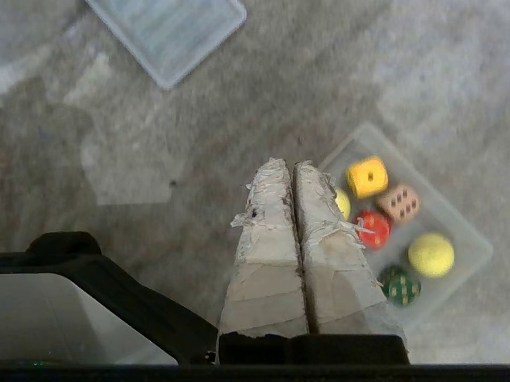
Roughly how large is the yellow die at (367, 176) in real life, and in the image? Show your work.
Actual span ≈ 5.7 cm
Edges: (349, 184), (385, 170)
Span in pixels = √((385 - 349)² + (184 - 170)²) = 39 px
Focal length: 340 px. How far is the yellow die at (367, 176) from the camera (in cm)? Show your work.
Depth = focal length · actual span / span in pixels = 340 · 5.7 / 39 = 49.7 cm
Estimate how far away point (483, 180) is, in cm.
54.6
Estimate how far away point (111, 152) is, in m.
0.573
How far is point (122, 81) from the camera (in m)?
0.565
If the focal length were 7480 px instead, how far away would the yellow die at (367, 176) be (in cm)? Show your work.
Depth = focal length · actual span / span in pixels = 7480 · 5.7 / 39 = 1093.2 cm
